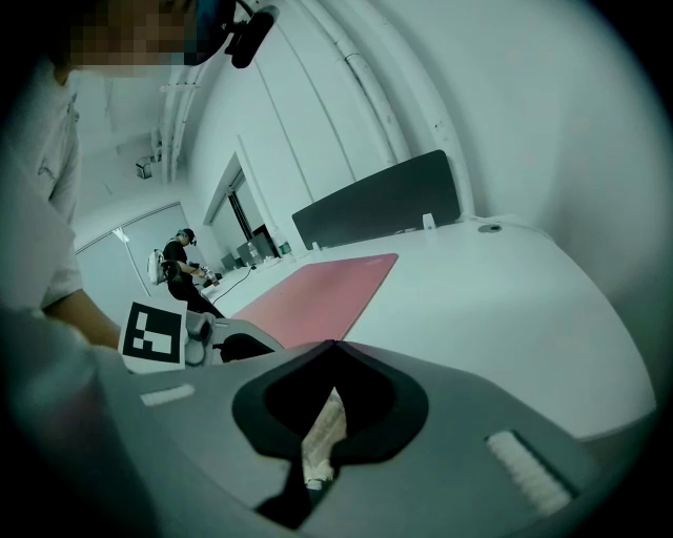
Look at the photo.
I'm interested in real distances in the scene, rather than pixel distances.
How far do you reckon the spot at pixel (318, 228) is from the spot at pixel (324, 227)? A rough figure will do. 45mm
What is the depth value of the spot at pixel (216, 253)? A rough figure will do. 2524mm
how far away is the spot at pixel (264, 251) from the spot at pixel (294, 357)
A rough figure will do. 1345mm
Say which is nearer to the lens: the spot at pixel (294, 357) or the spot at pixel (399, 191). the spot at pixel (294, 357)
